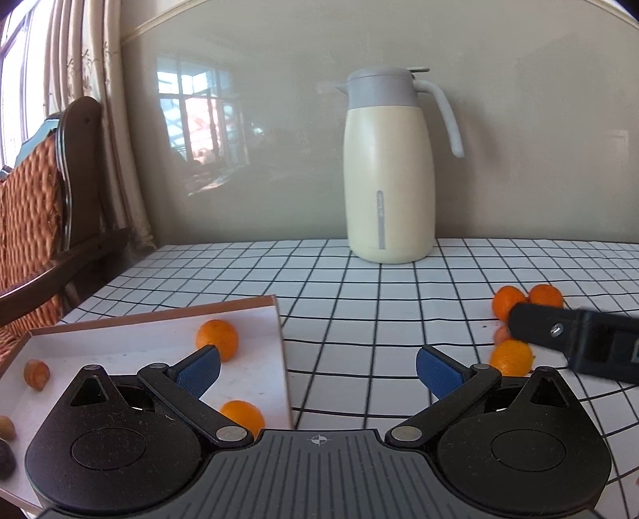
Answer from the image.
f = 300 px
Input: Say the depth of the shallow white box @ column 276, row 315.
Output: 10.5 in
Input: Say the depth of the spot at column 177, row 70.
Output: 18.7 in
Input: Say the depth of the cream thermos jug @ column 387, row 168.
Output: 14.2 in
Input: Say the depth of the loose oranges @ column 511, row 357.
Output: 7.2 in
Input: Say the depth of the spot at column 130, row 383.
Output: 3.1 in
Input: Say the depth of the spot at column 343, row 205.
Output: 21.1 in
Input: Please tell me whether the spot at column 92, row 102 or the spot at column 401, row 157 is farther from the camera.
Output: the spot at column 92, row 102
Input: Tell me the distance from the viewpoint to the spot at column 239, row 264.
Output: 18.6 in
